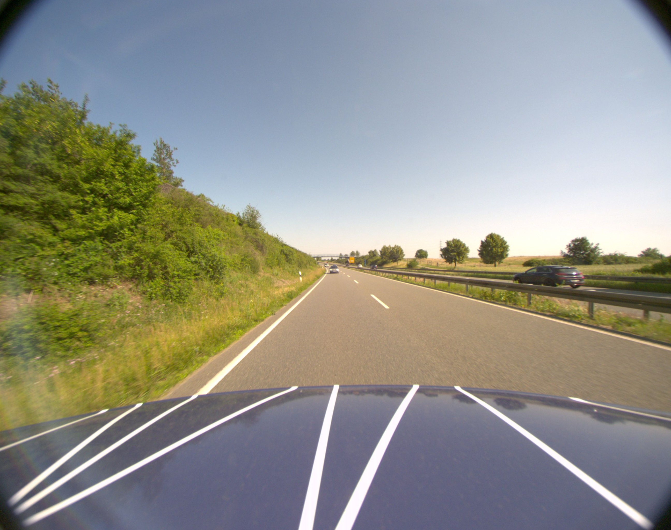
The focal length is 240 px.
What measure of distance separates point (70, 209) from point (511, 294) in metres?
13.7

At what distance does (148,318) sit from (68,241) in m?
2.66

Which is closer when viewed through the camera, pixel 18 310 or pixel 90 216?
pixel 18 310

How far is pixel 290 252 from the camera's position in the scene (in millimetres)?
36395

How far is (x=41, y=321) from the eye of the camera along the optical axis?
154 inches

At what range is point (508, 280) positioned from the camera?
23236 mm

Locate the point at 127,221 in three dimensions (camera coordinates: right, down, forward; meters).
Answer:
(-6.33, -1.39, 7.12)

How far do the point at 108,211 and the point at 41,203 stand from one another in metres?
1.60

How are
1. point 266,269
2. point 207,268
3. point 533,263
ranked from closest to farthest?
point 207,268 → point 266,269 → point 533,263

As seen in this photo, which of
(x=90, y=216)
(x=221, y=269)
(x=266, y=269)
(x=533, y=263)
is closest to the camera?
(x=90, y=216)

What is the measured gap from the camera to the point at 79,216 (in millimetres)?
6335

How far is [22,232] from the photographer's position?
5476 mm

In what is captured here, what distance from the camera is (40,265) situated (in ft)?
17.6

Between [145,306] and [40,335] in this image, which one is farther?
[145,306]

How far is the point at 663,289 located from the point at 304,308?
738 inches

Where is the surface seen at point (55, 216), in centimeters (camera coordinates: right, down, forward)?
(-707, -127, 593)

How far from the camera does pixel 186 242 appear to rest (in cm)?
962

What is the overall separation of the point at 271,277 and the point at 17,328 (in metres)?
17.5

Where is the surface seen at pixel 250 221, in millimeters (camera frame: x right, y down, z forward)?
(-11620, -6260, 31917)

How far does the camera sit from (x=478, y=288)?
10.8 metres

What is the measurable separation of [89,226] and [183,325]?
376cm

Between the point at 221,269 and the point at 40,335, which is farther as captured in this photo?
the point at 221,269

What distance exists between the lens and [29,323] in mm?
4196
